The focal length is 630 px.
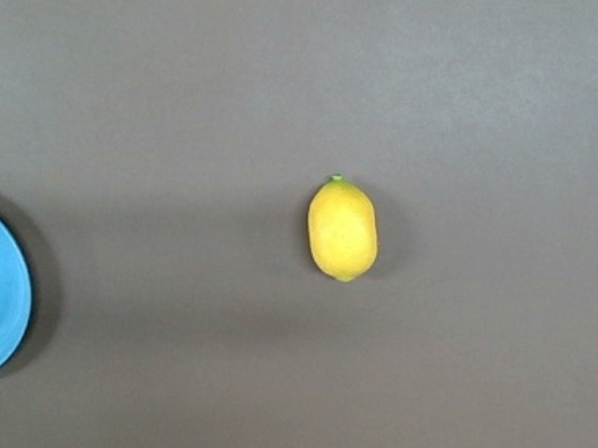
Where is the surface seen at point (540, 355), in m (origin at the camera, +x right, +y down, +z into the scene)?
(0.236, 0.129, 0.590)

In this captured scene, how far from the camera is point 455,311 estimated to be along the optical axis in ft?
1.947

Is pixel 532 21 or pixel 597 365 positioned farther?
pixel 597 365

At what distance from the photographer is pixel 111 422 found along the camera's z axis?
646 millimetres

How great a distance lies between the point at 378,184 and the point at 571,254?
194mm

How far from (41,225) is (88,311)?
0.303 ft

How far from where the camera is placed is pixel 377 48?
567 millimetres

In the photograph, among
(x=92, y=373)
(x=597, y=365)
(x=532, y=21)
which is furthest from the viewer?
(x=92, y=373)

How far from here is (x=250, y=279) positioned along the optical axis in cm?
61.0

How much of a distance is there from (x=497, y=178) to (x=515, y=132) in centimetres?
4.4

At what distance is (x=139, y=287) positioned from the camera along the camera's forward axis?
2.040ft

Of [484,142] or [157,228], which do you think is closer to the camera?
[484,142]

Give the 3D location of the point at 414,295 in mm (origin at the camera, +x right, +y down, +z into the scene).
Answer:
(111, 69, 595)

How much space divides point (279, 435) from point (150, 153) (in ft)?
0.991

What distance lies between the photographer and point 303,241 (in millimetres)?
599

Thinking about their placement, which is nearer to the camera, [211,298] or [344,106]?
[344,106]

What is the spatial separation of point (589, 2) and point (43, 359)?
613mm

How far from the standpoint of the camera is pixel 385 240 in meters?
0.591

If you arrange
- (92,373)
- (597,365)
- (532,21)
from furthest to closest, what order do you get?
(92,373) > (597,365) > (532,21)

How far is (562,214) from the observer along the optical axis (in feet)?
1.869

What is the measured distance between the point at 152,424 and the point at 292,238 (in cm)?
24.1

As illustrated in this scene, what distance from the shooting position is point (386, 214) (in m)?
0.587

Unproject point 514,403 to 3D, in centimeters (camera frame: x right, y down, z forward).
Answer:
(21.4, 17.9, 60.0)
